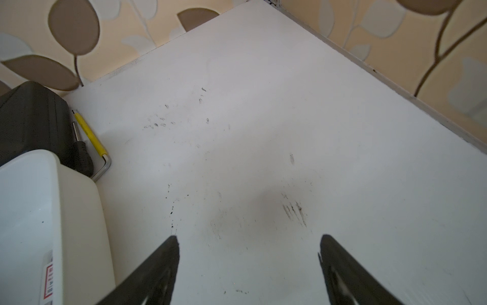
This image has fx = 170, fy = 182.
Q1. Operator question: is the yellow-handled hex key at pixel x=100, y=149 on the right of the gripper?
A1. No.

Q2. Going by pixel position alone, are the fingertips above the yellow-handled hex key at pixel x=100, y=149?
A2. No.

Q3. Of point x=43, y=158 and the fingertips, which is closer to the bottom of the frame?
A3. The fingertips.

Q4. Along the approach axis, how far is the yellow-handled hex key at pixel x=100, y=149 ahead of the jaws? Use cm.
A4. 18.2cm.

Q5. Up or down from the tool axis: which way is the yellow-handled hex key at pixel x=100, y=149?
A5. Down.

